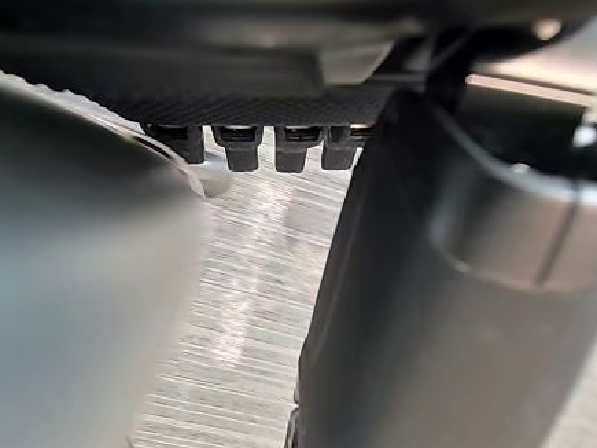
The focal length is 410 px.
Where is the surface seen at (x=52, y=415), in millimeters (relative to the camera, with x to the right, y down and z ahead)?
(-66, 51, 102)

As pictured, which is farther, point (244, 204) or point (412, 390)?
point (244, 204)

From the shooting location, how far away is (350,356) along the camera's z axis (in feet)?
0.206

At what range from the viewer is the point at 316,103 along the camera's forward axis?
2.91 inches

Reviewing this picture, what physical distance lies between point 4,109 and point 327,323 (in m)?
0.125

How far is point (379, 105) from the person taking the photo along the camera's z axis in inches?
2.81

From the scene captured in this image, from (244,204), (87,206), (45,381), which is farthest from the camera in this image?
(244,204)

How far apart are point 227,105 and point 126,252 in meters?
0.093

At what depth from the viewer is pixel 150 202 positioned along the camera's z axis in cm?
15.1

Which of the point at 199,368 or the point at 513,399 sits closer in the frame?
the point at 513,399

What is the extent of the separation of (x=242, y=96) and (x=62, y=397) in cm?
9.4

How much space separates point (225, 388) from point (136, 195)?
62.1cm

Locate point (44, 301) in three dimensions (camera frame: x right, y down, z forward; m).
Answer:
(-0.084, 0.026, 0.127)

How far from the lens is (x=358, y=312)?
6.1 cm

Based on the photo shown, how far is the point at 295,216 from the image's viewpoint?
63.7cm

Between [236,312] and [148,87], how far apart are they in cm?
62.4

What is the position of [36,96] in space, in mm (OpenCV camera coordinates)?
(-91, -44, 135)

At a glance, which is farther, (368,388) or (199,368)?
(199,368)

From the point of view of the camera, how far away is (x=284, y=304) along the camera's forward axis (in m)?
0.666

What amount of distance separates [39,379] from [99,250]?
0.053 m

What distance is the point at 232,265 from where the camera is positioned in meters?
0.643

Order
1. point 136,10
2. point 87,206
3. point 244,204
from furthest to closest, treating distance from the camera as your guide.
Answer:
point 244,204 > point 87,206 > point 136,10

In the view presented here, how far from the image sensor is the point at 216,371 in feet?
2.227
